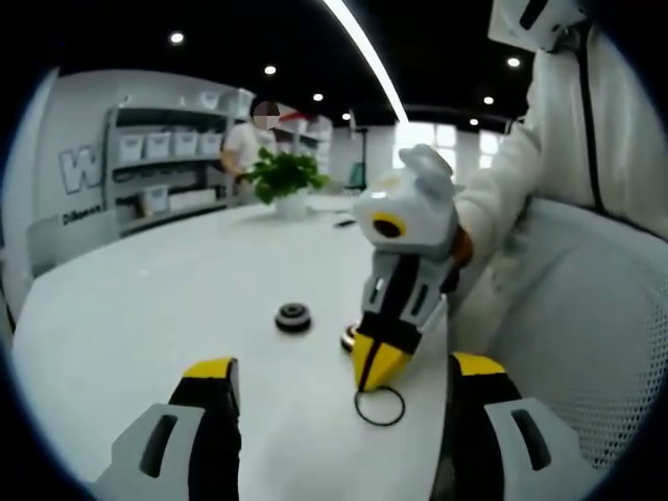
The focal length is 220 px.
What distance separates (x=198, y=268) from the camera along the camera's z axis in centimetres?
40.1

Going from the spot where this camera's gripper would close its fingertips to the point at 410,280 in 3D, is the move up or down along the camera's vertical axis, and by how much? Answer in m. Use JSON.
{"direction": "up", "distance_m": 0.036}

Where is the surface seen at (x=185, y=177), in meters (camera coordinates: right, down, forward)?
(-1.950, -0.980, 2.189)

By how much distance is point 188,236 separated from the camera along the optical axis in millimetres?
658

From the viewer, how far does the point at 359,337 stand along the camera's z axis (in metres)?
0.186

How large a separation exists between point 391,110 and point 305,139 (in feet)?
7.269

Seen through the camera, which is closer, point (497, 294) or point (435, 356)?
point (435, 356)

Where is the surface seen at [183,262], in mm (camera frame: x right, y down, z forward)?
(-366, 17, 428)

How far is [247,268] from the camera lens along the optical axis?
41.1cm

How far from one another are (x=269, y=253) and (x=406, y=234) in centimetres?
40.4

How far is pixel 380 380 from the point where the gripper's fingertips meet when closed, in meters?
0.068

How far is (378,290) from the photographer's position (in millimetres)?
199

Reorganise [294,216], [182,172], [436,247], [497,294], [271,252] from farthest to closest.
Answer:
[182,172]
[294,216]
[271,252]
[497,294]
[436,247]

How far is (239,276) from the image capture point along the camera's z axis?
38.0cm

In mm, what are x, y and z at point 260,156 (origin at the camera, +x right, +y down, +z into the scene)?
(-337, -425, 839)

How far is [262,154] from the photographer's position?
0.837m

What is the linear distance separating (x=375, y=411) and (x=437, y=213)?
6.42 inches

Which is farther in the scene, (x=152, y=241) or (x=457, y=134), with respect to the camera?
(x=457, y=134)

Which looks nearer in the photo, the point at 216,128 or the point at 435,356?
the point at 435,356

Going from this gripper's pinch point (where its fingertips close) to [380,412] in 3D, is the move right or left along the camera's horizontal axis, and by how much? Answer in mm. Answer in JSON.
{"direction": "right", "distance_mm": 30}

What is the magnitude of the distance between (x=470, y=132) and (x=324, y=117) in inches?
134.49

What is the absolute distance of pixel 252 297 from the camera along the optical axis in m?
0.311

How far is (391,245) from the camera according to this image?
0.606ft

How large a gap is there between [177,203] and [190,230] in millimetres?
1753

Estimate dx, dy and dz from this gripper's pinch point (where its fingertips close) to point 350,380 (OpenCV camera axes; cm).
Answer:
(0.7, 5.7, 6.5)

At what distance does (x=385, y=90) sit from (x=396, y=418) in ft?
13.206

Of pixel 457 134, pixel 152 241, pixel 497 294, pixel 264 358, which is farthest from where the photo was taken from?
pixel 457 134
